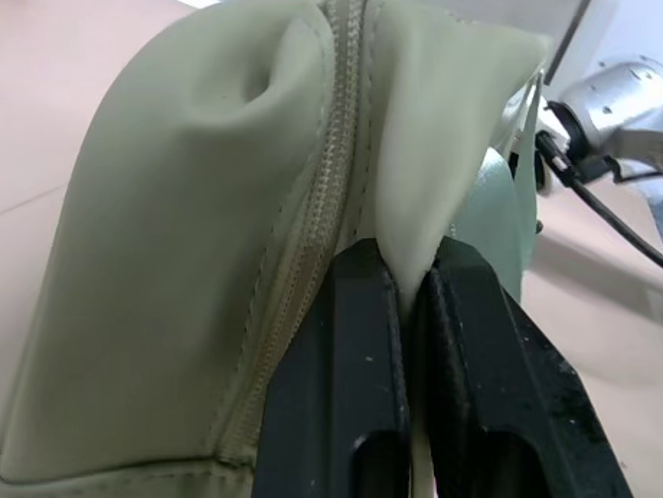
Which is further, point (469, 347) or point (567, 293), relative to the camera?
point (567, 293)

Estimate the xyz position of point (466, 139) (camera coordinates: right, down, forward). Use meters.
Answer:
(0.021, -0.017, 0.087)

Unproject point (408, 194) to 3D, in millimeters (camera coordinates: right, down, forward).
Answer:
(12, -8, 84)

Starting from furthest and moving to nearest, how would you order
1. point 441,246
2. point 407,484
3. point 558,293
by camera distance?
point 558,293 > point 441,246 > point 407,484

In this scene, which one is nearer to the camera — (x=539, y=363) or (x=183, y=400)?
(x=539, y=363)

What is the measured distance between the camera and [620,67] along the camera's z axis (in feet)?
1.230

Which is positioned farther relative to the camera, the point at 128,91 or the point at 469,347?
the point at 128,91

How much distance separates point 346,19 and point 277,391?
65 millimetres

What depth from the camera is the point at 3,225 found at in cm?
27.2

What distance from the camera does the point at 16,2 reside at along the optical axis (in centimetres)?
54.8

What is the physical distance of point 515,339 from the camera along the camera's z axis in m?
0.065

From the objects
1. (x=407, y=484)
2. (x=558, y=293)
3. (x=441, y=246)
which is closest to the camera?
(x=407, y=484)

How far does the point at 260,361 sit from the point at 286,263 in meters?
0.018

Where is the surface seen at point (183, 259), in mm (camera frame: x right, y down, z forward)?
(-25, 2, 96)

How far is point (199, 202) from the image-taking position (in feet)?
0.307

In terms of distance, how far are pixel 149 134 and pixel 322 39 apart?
0.107ft

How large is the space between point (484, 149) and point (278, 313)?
4.4 centimetres

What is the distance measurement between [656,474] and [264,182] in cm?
26.6

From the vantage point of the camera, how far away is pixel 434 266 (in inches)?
3.13

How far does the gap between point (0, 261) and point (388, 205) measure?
22.7cm

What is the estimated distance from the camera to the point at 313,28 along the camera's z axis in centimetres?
9.6

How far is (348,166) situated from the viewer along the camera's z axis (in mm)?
93

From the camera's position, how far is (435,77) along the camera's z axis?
0.093 metres
